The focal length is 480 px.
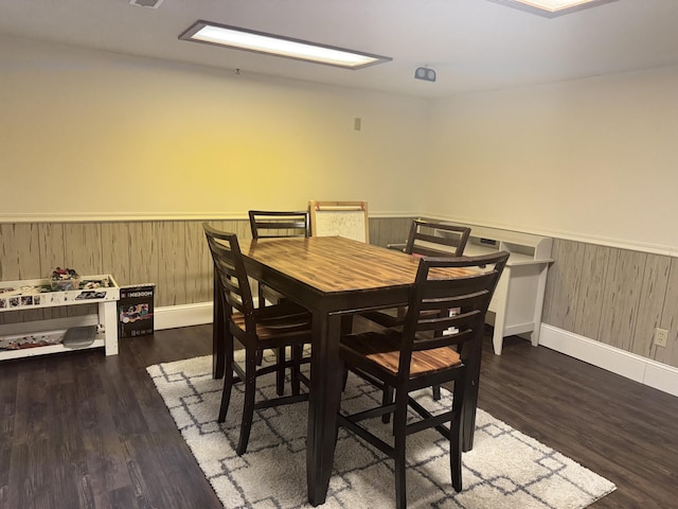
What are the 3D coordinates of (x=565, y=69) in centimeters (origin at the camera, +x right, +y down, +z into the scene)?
(154, -126, 326)

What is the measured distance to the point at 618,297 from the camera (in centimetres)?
338

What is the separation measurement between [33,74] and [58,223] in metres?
1.00

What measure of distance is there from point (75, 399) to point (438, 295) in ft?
7.00

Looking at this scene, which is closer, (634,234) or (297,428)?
(297,428)

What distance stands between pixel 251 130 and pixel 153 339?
72.9 inches

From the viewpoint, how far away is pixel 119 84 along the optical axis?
11.3ft

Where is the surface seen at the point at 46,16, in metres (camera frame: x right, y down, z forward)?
(-1.59, -1.29, 2.60)

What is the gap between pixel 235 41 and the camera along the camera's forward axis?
2.87 metres

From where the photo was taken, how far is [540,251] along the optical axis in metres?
3.73

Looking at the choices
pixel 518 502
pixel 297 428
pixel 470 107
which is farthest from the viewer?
pixel 470 107

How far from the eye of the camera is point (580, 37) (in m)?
2.52

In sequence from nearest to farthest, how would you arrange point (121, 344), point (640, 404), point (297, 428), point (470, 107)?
point (297, 428)
point (640, 404)
point (121, 344)
point (470, 107)

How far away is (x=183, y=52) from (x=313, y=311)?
2376 millimetres

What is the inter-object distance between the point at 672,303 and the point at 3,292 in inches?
171

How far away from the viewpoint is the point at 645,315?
3.23 meters

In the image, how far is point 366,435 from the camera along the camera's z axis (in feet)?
6.30

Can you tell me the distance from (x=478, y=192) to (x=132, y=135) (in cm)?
299

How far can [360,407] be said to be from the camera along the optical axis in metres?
2.66

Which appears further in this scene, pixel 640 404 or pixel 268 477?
pixel 640 404

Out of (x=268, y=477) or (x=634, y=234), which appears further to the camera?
(x=634, y=234)

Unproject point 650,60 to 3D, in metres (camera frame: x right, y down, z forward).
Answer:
(1.92, -1.19, 2.95)

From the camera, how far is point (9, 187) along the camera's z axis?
321 cm
